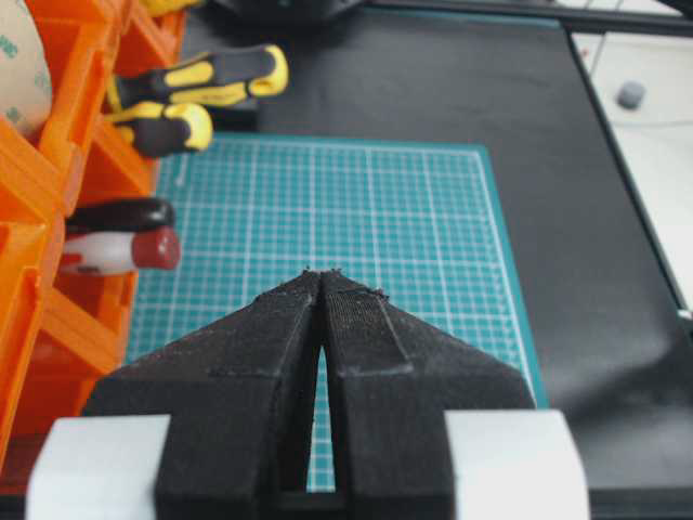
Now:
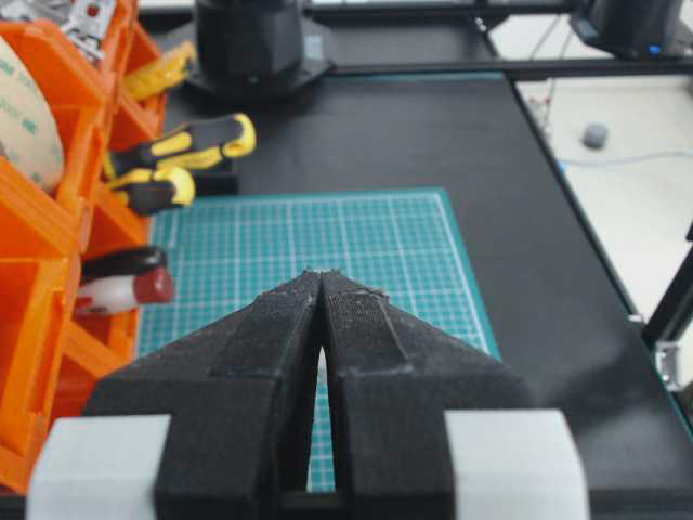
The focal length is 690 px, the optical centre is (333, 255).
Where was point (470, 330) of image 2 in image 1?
[502, 312]
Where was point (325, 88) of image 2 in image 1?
[362, 19]
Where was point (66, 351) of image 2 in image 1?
[44, 326]
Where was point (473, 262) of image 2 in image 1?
[511, 234]
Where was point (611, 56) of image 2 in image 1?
[677, 14]
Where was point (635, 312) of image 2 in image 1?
[684, 307]
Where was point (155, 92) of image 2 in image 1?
[174, 9]
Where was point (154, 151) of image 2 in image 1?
[168, 81]
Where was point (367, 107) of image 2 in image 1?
[407, 46]
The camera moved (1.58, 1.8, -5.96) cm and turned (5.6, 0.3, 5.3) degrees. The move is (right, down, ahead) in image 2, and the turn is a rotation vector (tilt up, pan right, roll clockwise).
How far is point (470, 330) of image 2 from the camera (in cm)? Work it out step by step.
Match in image 1: (502, 312)
Lens distortion: small
Without the rotation = (502, 312) rotated by (-5.6, -0.3, -5.3) degrees = (508, 364)
Shift in x = 508 - 470 = 38 px
Pixels from centre = 508 - 333 = 175 px
Depth = (focal length × move right - pixels from centre × move ahead) / shift = (690 × 1.58 - 175 × (-5.96)) / 38 = (1090.2 - (-1043)) / 38 = 2133.2 / 38 = 56.1 cm
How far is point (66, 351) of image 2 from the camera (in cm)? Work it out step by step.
Match in image 1: (44, 326)
Lens distortion: small
Without the rotation = (44, 326) rotated by (-5.6, -0.3, -5.3) degrees = (46, 422)
Shift in y = 422 - 351 = 71 px
Pixels from centre = 422 - 255 = 167 px
Depth = (focal length × move down - pixels from centre × move ahead) / shift = (690 × 1.8 - 167 × (-5.96)) / 71 = (1242 - (-995.32)) / 71 = 2237.32 / 71 = 31.5 cm
